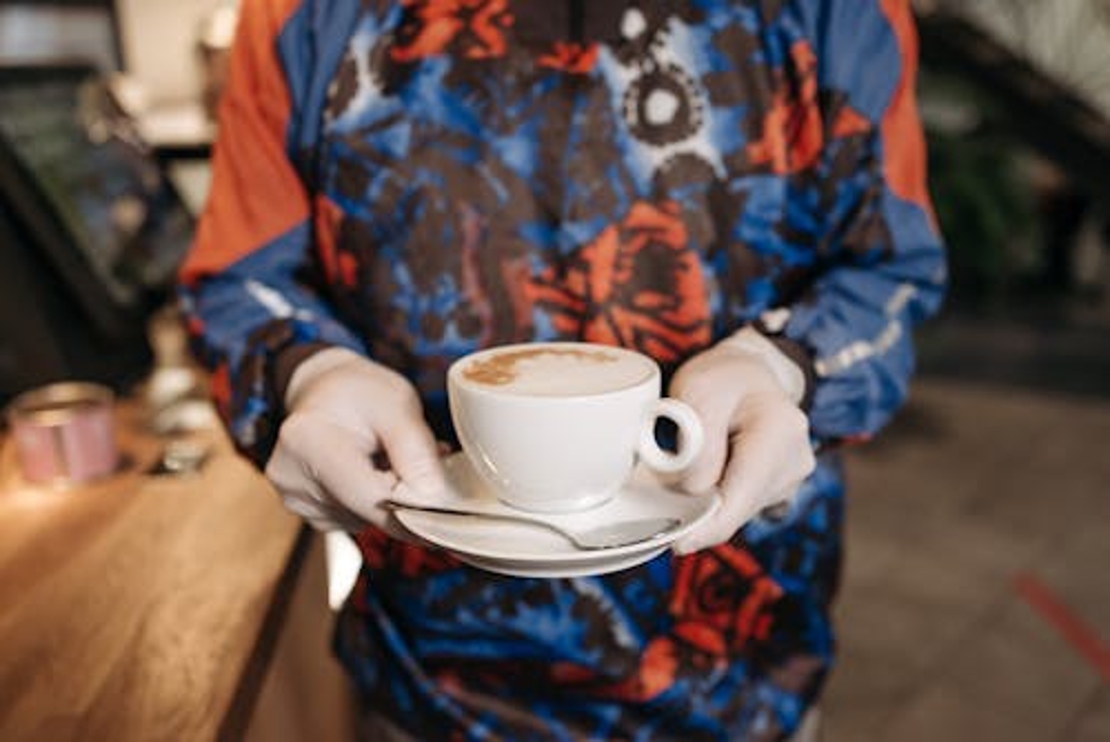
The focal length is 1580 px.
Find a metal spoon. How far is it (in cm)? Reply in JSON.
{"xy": [573, 536], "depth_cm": 72.3}
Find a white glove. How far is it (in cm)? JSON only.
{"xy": [744, 432], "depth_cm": 77.0}
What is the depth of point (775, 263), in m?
0.889
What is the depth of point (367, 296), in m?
0.892
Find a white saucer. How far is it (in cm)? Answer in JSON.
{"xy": [542, 540], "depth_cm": 73.5}
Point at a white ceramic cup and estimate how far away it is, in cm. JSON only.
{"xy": [564, 420], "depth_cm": 73.3}
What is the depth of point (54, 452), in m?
1.101
